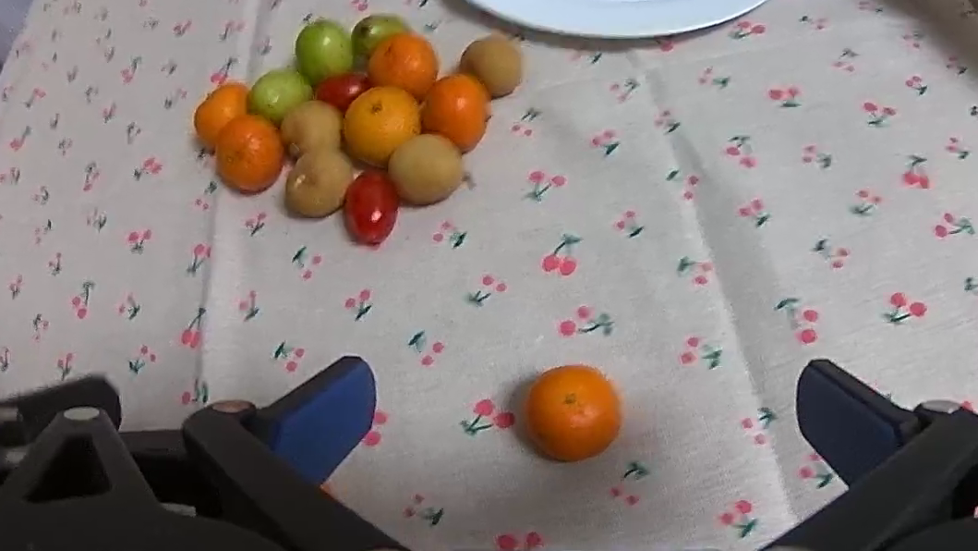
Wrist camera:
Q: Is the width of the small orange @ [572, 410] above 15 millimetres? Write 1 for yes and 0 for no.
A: 1
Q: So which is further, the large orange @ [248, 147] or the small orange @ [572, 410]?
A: The large orange
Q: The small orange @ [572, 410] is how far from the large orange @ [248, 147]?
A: 177 millimetres
